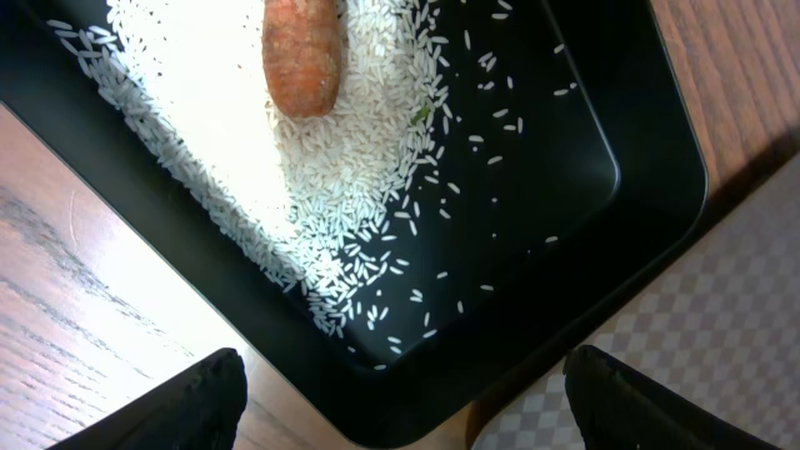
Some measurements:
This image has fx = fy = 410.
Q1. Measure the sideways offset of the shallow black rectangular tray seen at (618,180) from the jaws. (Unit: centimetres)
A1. Looks like 11.0 cm right.

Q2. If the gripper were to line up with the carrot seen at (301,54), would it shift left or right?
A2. Pretty sure it's left.

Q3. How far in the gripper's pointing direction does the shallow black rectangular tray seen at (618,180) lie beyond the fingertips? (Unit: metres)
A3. The shallow black rectangular tray seen at (618,180): 0.126 m.

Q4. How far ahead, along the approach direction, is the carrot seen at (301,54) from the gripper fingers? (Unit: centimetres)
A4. The carrot seen at (301,54): 7.1 cm.

